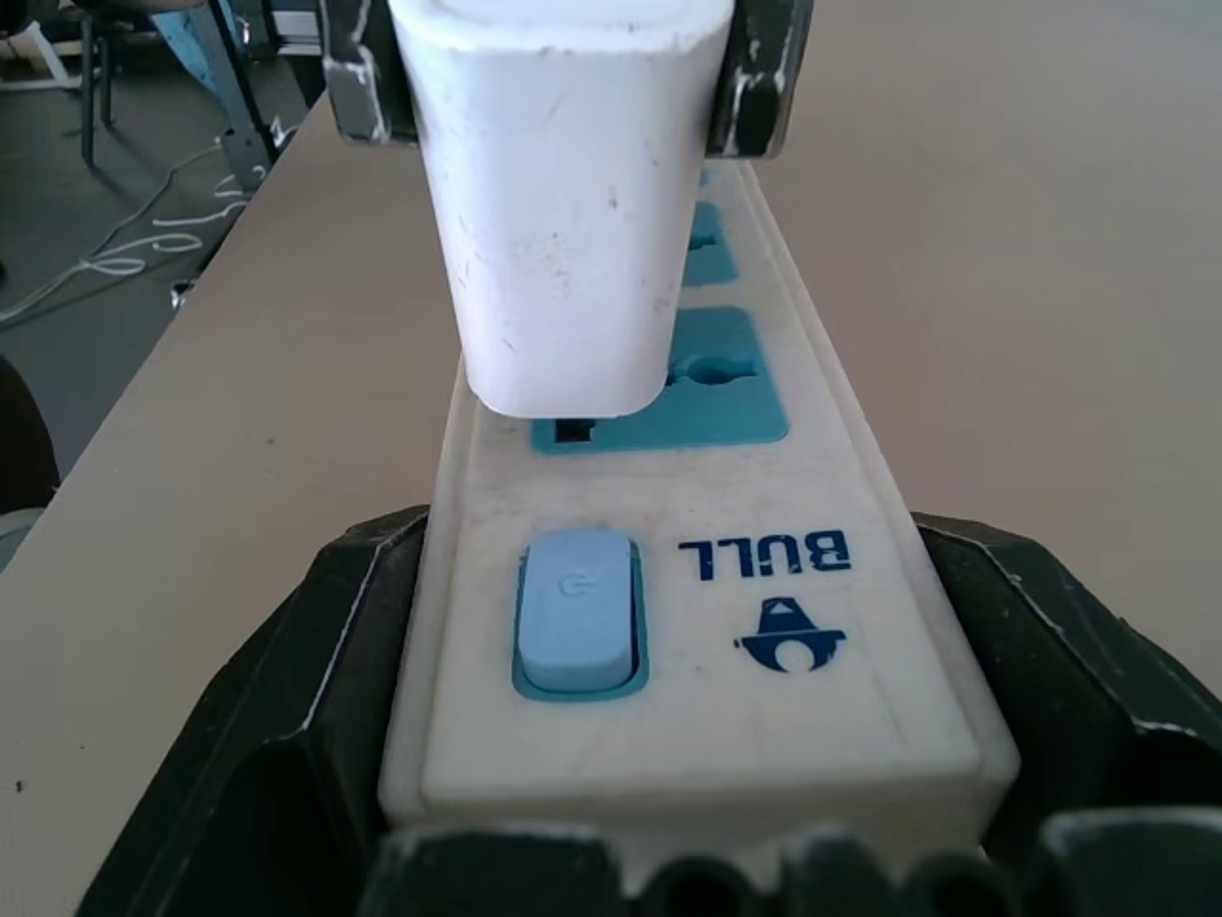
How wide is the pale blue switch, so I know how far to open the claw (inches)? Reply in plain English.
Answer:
It measures about 0.4 in.
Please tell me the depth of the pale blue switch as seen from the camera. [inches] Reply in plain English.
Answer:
It's roughly 3.0 in from the lens.
